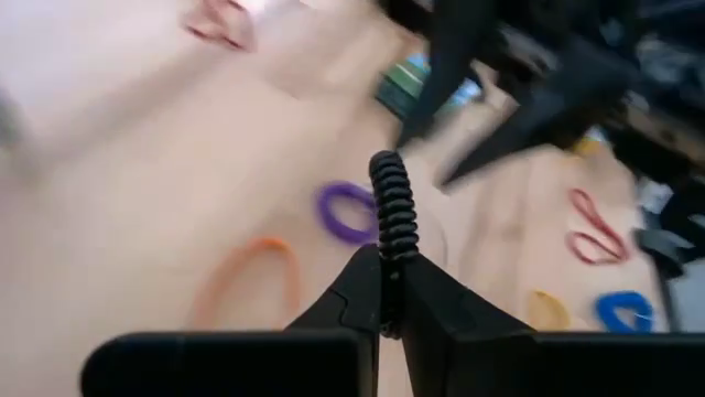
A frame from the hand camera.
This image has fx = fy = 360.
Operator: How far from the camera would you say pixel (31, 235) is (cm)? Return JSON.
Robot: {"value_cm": 17.8}
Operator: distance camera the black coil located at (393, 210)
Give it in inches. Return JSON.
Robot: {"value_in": 3.9}
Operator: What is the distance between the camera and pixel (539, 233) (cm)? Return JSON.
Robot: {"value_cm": 32.3}
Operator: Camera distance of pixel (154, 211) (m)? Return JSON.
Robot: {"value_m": 0.208}
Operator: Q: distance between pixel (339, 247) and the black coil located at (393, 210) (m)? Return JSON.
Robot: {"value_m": 0.144}
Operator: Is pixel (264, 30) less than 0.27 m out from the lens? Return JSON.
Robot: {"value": false}
